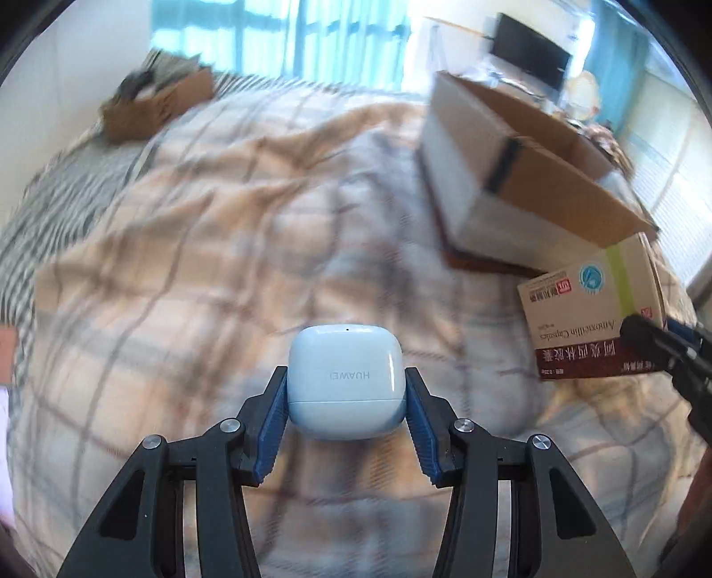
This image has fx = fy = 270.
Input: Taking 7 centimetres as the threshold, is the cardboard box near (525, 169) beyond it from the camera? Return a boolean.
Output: True
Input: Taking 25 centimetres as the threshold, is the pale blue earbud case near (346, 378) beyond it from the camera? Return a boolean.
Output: False
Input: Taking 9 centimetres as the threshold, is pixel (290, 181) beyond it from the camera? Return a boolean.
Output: True
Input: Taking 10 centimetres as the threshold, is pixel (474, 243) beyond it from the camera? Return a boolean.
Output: True
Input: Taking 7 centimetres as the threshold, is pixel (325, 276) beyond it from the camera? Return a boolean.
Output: True
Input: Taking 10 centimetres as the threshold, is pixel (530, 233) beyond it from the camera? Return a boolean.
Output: True
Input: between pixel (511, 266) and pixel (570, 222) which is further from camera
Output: Pixel (511, 266)
